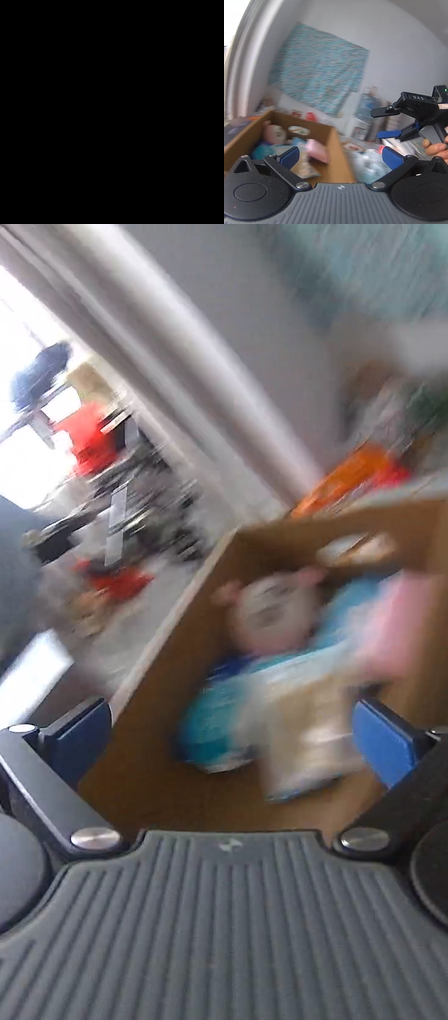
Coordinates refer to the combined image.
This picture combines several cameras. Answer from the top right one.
Estimate the real-world distance between the open brown cardboard box at 334,143 and the point at 358,125. (Unit: metres)
Answer:
That's roughly 1.44 m.
Estimate the real-world distance between the point at 403,38 and the pink soft pouch at 318,152. (Unit: metres)
Answer:
That's roughly 2.47 m.
Estimate the real-world distance between the point at 404,58 and the pink-faced plush doll at 275,132. (Unit: metres)
Answer:
That's roughly 2.34 m.
Estimate the real-world distance between the point at 284,27 and the point at 315,92. (Unit: metres)
Answer:
That's roughly 1.14 m.
Estimate the real-world distance between the point at 295,35 and the point at 279,70. (Unit: metres)
Answer:
That's roughly 0.62 m.
